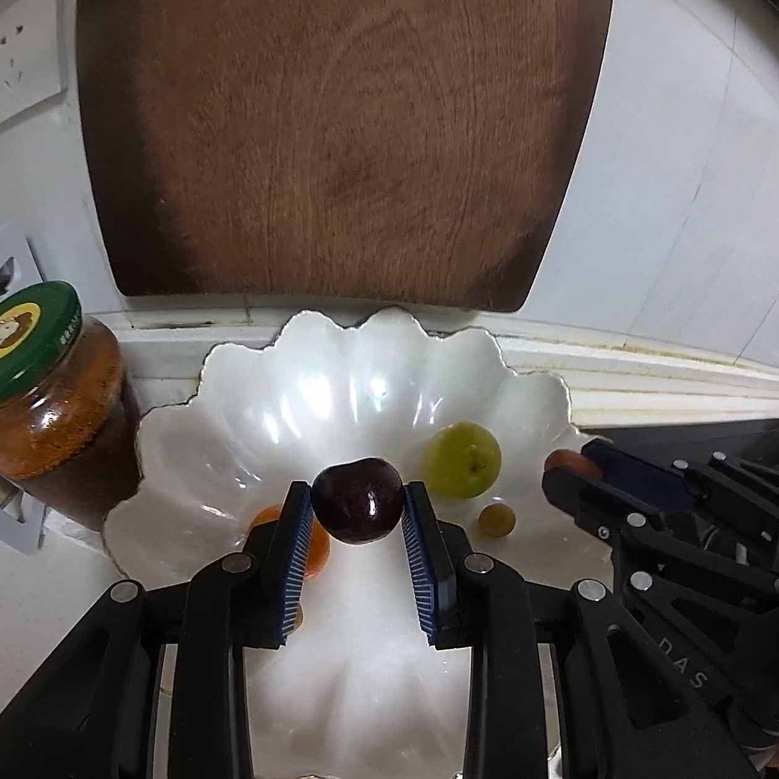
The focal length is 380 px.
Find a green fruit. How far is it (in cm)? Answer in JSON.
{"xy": [462, 459], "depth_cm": 21.0}
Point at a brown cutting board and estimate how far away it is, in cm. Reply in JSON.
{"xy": [366, 135], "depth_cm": 15.0}
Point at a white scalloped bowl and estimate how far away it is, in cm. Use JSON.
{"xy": [355, 699], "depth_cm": 15.1}
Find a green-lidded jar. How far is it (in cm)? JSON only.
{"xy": [39, 375], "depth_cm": 11.8}
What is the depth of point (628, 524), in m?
0.093
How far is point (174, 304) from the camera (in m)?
0.259
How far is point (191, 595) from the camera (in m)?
0.065
